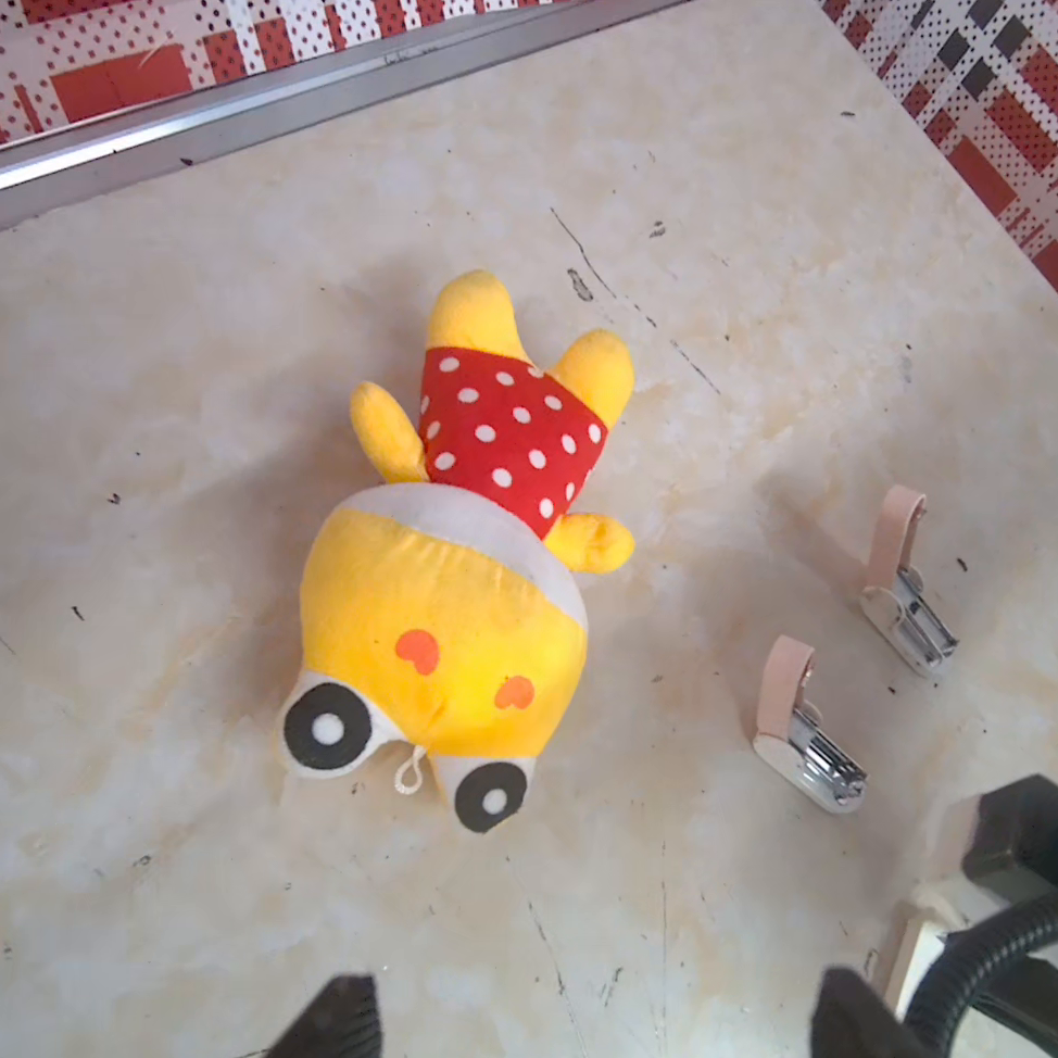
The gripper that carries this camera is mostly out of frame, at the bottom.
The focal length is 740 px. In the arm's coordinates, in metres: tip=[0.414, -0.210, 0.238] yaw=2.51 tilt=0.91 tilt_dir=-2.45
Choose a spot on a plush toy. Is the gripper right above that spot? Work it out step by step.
Plush toy: at (450, 586)
Spot straight below the gripper: (416, 966)
Offset right in the picture ~ -0.006 m, ignoring height (the point only appears right of the landing spot because of the viewpoint)
Offset up in the picture ~ 0.118 m
Picture right, in the arm's axes = (cos(yaw), sin(yaw)) = (cos(2.51), sin(2.51)) = (-0.807, 0.590)
Picture up, in the arm's axes = (-sin(yaw), cos(yaw)) = (-0.590, -0.807)
Move = offset right * picture right + offset up * picture up = -0.006 * (-0.807, 0.590) + 0.118 * (-0.590, -0.807) = (-0.065, -0.099) m
Target = tip + move = (0.414, -0.210) + (-0.065, -0.099) = (0.349, -0.309) m
Distance to move = sqrt((-0.065)**2 + (-0.099)**2) = 0.118 m
Lined up (within 0.02 m)? 0.118 >= 0.02, so no
